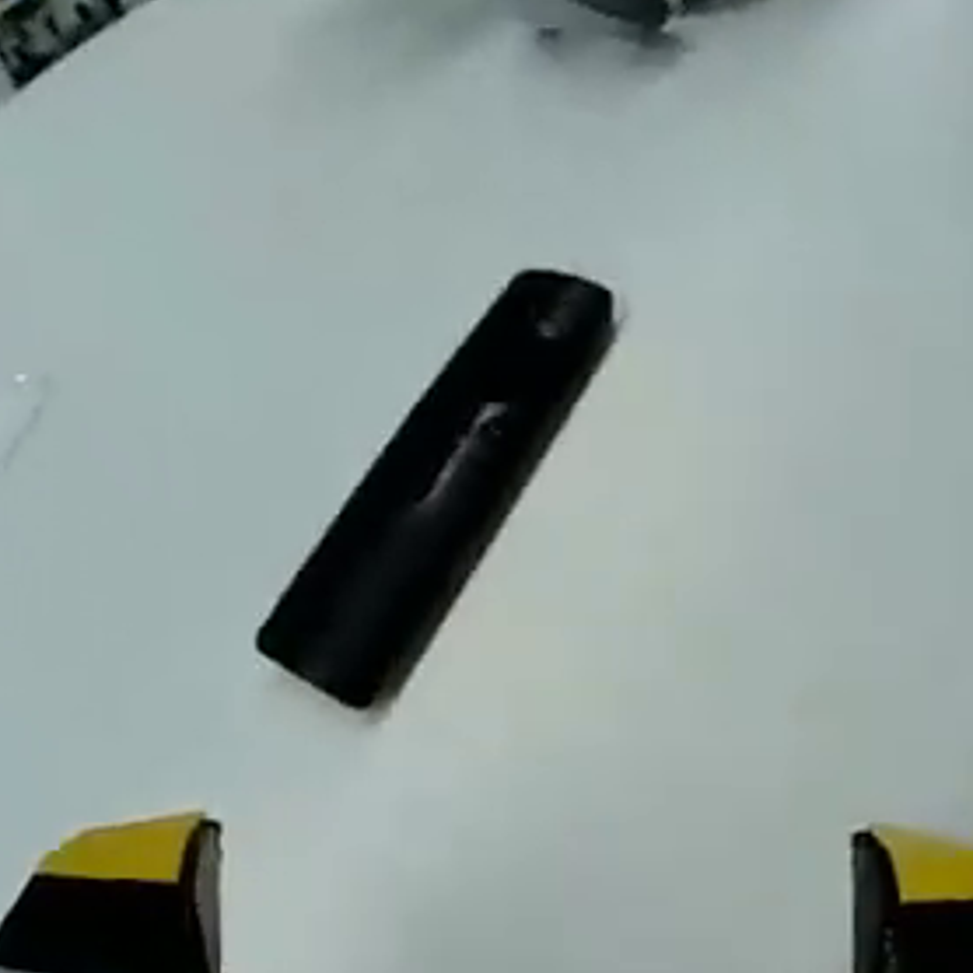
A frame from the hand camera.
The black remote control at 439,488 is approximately 4 cm in width.
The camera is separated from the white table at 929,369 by 22 cm.
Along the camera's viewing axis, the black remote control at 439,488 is 20 cm out.
